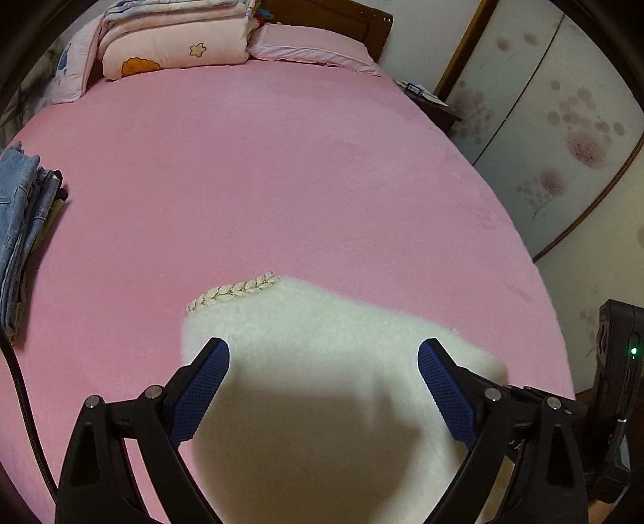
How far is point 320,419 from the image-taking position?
0.162 metres

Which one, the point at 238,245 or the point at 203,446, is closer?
the point at 203,446

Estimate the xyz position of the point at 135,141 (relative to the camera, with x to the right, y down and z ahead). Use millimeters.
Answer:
(-344, -244, 314)

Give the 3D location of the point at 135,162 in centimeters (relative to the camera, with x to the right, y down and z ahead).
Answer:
(-29.9, -17.9, 28.8)

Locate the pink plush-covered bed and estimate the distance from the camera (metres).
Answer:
(281, 181), 0.331 metres

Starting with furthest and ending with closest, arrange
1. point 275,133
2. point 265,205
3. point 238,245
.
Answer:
point 275,133 > point 265,205 > point 238,245

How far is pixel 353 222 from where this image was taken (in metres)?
0.320

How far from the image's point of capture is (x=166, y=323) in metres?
0.193

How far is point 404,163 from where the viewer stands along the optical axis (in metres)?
0.454

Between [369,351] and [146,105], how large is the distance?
706 mm

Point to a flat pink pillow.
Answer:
[310,46]

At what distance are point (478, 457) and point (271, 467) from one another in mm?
159

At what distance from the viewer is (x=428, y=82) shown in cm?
129.8

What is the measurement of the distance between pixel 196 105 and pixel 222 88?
5.66 inches

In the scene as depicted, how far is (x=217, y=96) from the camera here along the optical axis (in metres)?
0.459

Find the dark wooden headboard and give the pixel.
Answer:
[333, 16]

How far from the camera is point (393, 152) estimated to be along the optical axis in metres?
0.470

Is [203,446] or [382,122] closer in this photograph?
[203,446]

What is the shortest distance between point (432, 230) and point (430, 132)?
0.507 meters

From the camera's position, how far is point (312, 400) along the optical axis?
0.546 feet

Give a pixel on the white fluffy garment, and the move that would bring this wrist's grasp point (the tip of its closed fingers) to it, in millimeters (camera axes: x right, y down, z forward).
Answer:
(322,362), offset (2, 33, 48)
